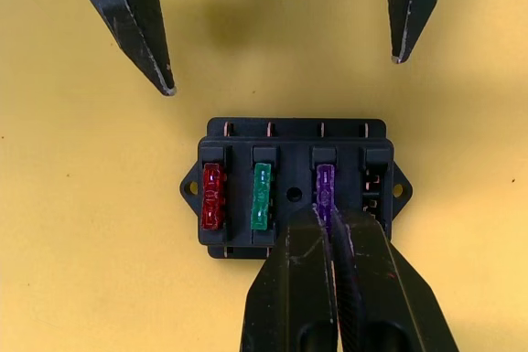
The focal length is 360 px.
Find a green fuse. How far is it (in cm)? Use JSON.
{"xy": [263, 169], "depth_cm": 12.1}
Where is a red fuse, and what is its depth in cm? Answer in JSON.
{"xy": [214, 176], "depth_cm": 12.1}
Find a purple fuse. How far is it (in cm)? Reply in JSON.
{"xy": [326, 171], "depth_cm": 11.8}
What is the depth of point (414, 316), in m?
0.061
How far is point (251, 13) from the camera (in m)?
0.138
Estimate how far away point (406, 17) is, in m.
0.099
